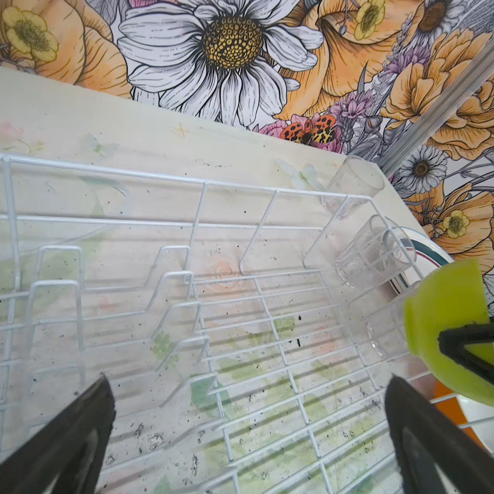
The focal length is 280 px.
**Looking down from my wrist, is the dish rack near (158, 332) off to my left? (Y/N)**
Y

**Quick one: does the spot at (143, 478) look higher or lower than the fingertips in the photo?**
lower

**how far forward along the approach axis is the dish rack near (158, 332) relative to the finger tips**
145 mm

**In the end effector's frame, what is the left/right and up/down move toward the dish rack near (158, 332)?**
left: 88 mm, down: 111 mm

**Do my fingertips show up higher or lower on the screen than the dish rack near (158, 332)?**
lower

